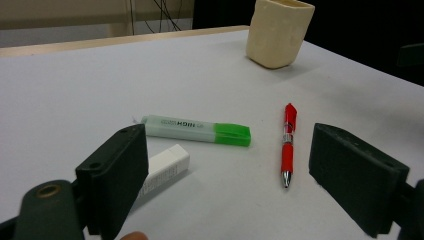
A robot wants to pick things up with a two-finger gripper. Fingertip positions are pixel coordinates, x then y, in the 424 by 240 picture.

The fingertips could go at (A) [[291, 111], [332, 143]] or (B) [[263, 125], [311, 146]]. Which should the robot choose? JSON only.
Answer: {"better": "B", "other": "finger_hits_object"}

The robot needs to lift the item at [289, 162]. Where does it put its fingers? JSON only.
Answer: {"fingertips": [[272, 136], [301, 145]]}

